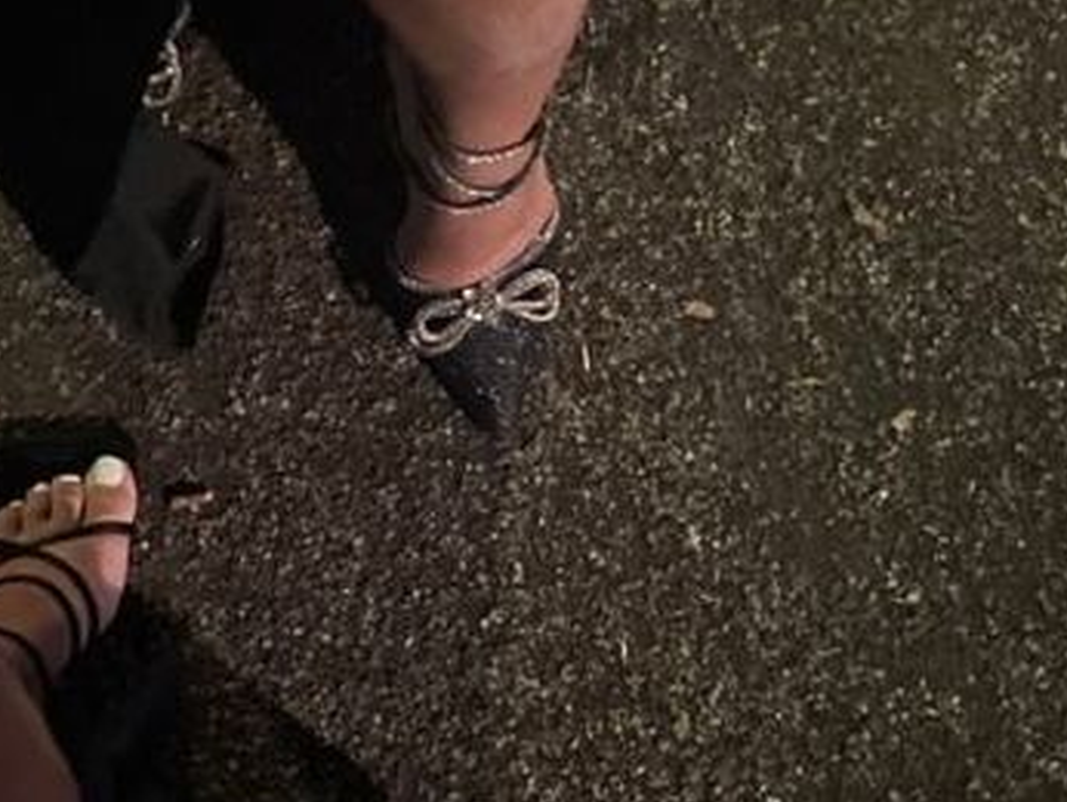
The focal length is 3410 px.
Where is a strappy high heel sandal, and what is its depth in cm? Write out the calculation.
Location: (494, 303)
Edges: (411, 81), (504, 442)
Apparent size = sqrt((504 - 411)^2 + (442 - 81)^2) = 373 px
Real size: about 20.0 cm
Depth = focal length * real size / apparent size = 3410 * 20.0 / 373 = 182.8 cm
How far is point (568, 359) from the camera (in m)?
1.855
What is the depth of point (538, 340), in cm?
184.2
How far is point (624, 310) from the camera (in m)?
1.863
